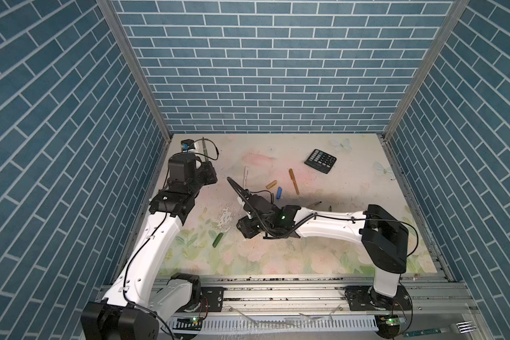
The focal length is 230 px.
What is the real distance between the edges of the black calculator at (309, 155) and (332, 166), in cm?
11.6
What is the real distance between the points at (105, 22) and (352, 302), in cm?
126.2
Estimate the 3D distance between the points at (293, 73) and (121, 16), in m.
0.67
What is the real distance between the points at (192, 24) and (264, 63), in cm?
30.4
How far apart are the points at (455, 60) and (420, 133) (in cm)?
30.5
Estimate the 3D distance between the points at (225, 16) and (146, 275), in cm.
82.5
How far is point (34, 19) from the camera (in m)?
0.55
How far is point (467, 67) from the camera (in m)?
0.77
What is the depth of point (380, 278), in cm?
58.9
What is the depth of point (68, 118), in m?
0.65
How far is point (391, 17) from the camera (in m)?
0.83
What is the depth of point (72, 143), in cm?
65.6
